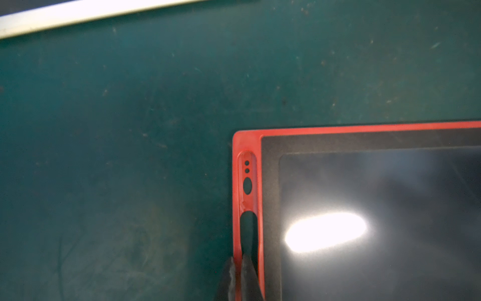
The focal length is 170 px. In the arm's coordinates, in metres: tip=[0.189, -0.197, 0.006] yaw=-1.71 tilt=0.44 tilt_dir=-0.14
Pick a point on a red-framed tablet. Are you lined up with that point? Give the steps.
Red-framed tablet: at (259, 146)
Spot straight below the gripper: (237, 257)
Offset right in the image ~ 0.012 m
Offset up in the image ~ 0.058 m
Image right, in the arm's axes = (cos(yaw), sin(yaw)) = (cos(-1.71), sin(-1.71)) = (-0.139, -0.990)
Image up, in the arm's axes = (-sin(yaw), cos(yaw)) = (0.990, -0.139)
Move = offset right * image right + offset up * image up = 0.012 * (-0.139, -0.990) + 0.058 * (0.990, -0.139) = (0.056, -0.020) m
Goal = tip + move = (0.189, -0.197) + (0.056, -0.020) = (0.245, -0.217) m
Length of the move = sqrt(0.056**2 + (-0.020)**2) = 0.059 m
Lined up (within 0.02 m)? 0.059 >= 0.02, so no
